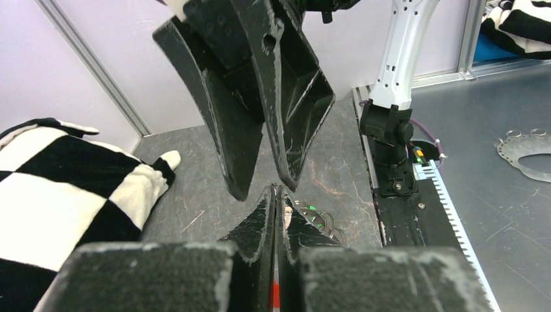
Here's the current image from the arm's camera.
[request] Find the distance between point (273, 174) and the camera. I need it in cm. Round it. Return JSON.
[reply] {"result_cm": 66}
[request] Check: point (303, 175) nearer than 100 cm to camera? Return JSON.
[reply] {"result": true}
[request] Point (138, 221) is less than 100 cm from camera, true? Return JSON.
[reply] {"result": true}
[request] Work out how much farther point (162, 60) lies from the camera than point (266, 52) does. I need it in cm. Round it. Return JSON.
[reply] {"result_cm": 66}
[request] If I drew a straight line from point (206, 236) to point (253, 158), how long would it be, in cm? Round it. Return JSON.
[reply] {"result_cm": 44}
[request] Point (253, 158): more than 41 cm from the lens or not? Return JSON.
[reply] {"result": false}
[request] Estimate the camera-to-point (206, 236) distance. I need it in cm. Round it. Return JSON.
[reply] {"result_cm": 58}
